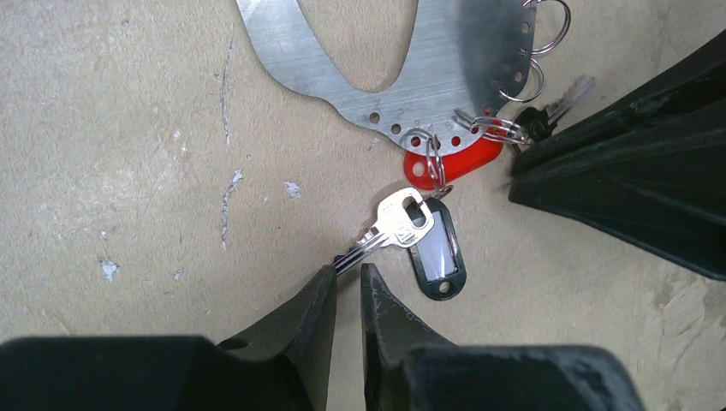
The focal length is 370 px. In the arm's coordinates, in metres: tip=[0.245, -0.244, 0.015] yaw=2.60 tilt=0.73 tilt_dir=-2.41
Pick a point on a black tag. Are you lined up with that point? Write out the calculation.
Black tag: pixel (438, 258)
Going straight down, the gripper lands at: (346, 267)
Error right in the image ≈ 0.041 m
Error up in the image ≈ 0.001 m
Image right, in the arm's axes = (cos(yaw), sin(yaw)) = (cos(2.60), sin(2.60)) = (-0.857, 0.516)
Image up, in the arm's axes = (-sin(yaw), cos(yaw)) = (-0.516, -0.857)
Move = error right · image right + error up · image up = 0.041 · (-0.857, 0.516) + 0.001 · (-0.516, -0.857) = (-0.036, 0.020) m
Target = tip + move = (0.245, -0.244) + (-0.036, 0.020) = (0.209, -0.224) m
Distance to move = √((-0.036)² + 0.020²) = 0.041 m
Lined up (within 0.02 m)? 0.041 ≥ 0.02, so no
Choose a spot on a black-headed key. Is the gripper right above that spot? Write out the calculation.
Black-headed key: pixel (548, 116)
Going straight down, the gripper lands at: (346, 267)
Error right in the image ≈ 0.094 m
Error up in the image ≈ 0.065 m
Image right, in the arm's axes = (cos(yaw), sin(yaw)) = (cos(2.60), sin(2.60)) = (-0.857, 0.516)
Image up, in the arm's axes = (-sin(yaw), cos(yaw)) = (-0.516, -0.857)
Move = error right · image right + error up · image up = 0.094 · (-0.857, 0.516) + 0.065 · (-0.516, -0.857) = (-0.114, -0.007) m
Target = tip + move = (0.245, -0.244) + (-0.114, -0.007) = (0.131, -0.251) m
Distance to move = √((-0.114)² + (-0.007)²) = 0.114 m
Lined up (within 0.02 m)? 0.114 ≥ 0.02, so no
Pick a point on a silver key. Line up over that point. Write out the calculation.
Silver key: pixel (401, 221)
Going straight down, the gripper lands at: (346, 267)
Error right in the image ≈ 0.023 m
Error up in the image ≈ 0.018 m
Image right, in the arm's axes = (cos(yaw), sin(yaw)) = (cos(2.60), sin(2.60)) = (-0.857, 0.516)
Image up, in the arm's axes = (-sin(yaw), cos(yaw)) = (-0.516, -0.857)
Move = error right · image right + error up · image up = 0.023 · (-0.857, 0.516) + 0.018 · (-0.516, -0.857) = (-0.029, -0.004) m
Target = tip + move = (0.245, -0.244) + (-0.029, -0.004) = (0.216, -0.248) m
Distance to move = √((-0.029)² + (-0.004)²) = 0.029 m
Lined up before the move (within 0.02 m)? 0.029 ≥ 0.02, so no
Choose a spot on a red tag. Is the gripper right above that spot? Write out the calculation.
Red tag: pixel (463, 159)
Going straight down, the gripper lands at: (346, 267)
Error right in the image ≈ 0.050 m
Error up in the image ≈ 0.044 m
Image right, in the arm's axes = (cos(yaw), sin(yaw)) = (cos(2.60), sin(2.60)) = (-0.857, 0.516)
Image up, in the arm's axes = (-sin(yaw), cos(yaw)) = (-0.516, -0.857)
Move = error right · image right + error up · image up = 0.050 · (-0.857, 0.516) + 0.044 · (-0.516, -0.857) = (-0.066, -0.012) m
Target = tip + move = (0.245, -0.244) + (-0.066, -0.012) = (0.179, -0.256) m
Distance to move = √((-0.066)² + (-0.012)²) = 0.067 m
Lined up (within 0.02 m)? 0.067 ≥ 0.02, so no
